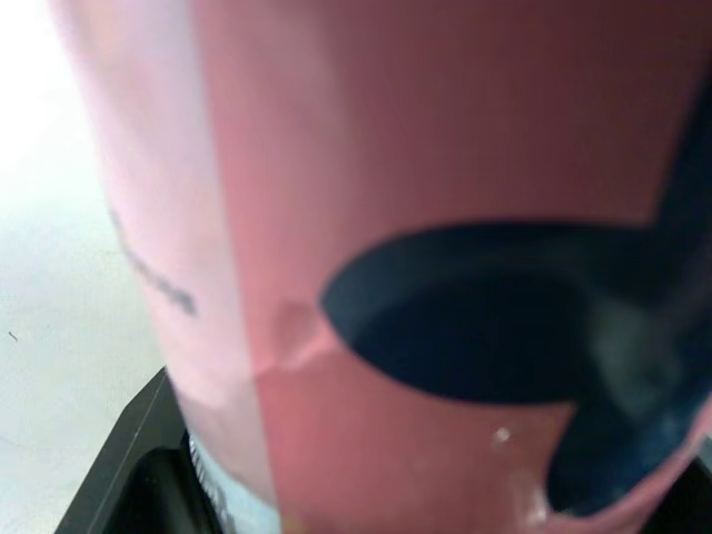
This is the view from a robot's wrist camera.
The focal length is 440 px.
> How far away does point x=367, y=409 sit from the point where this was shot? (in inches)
The depth of point x=367, y=409 is 2.7 inches.
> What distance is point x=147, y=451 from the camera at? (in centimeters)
Point x=147, y=451 is at a depth of 6.5 centimeters.
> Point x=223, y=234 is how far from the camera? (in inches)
The camera is separated from point x=223, y=234 by 3.6 inches.
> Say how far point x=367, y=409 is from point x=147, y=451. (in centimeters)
Between point x=367, y=409 and point x=147, y=451, the distance is 3.4 centimeters.
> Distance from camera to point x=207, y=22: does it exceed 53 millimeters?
yes
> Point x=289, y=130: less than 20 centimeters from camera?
yes
